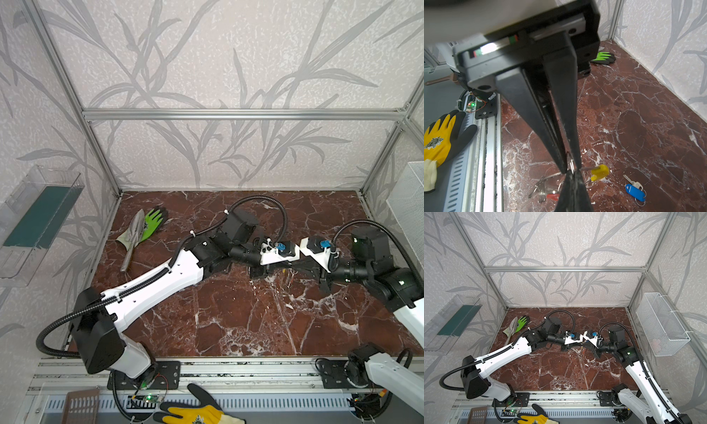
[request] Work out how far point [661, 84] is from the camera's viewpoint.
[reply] The image puts point [661, 84] at a depth of 20.9 inches.
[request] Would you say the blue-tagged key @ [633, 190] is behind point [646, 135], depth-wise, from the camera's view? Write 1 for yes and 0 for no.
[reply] 0
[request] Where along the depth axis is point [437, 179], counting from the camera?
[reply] The distance from the camera to point [437, 179] comes out to 13.3 inches.
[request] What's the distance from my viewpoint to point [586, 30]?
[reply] The estimated depth of point [586, 30] from the camera is 3.5 inches.
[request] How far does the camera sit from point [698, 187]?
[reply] The camera is separated from point [698, 187] by 11.9 inches.
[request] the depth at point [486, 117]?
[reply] From the viewpoint of this photo, point [486, 117] is 17.6 inches away.
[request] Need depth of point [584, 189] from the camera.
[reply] In this image, the depth of point [584, 189] is roughly 2.8 inches.
